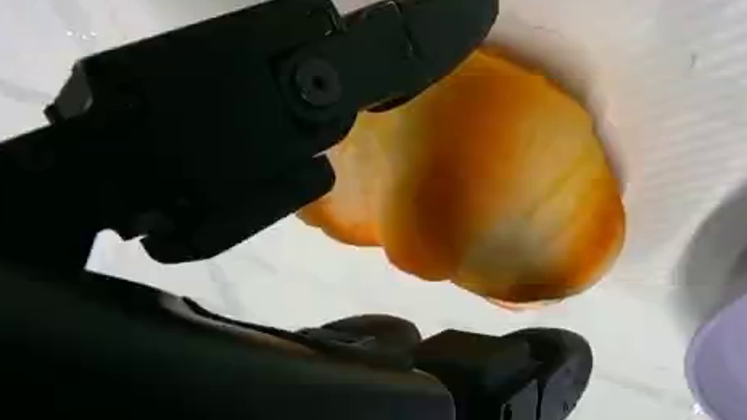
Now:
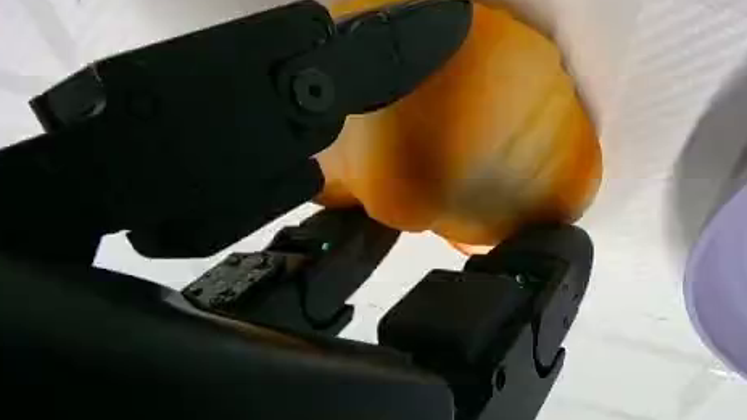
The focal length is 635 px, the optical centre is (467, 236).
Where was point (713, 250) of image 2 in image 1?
[717, 332]
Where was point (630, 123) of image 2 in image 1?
[648, 206]
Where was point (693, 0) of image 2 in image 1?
[717, 116]
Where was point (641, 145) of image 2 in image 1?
[656, 226]
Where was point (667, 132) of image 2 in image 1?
[682, 218]
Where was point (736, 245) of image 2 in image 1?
[739, 325]
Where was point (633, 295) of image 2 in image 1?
[636, 346]
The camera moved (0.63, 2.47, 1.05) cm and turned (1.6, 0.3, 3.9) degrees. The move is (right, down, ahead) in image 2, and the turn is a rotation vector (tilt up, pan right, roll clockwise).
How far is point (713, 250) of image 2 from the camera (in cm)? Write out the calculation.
Same point in image 1: (717, 332)
Lens distortion: small
Without the rotation = (717, 332) rotated by (-1.6, -0.3, -3.9) degrees = (721, 333)
Disparity in y = 333 − 250 = 83 px
Pixels from centre = 333 − 236 = 97 px
Depth = (focal length × move down − pixels from centre × move ahead) / disparity = (635 × 2.47 − 97 × 1.05) / 83 = (1568.45 − 101.85) / 83 = 1466.6 / 83 = 17.7 cm
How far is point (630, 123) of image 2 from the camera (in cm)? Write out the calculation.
Same point in image 1: (648, 206)
Lens distortion: small
Without the rotation = (648, 206) rotated by (-1.6, -0.3, -3.9) degrees = (642, 212)
Disparity in y = 212 − 123 = 89 px
Pixels from centre = 212 − 236 = -24 px
Depth = (focal length × move down − pixels from centre × move ahead) / disparity = (635 × 2.47 − (-24) × 1.05) / 89 = (1568.45 − (-25.2)) / 89 = 1593.65 / 89 = 17.9 cm
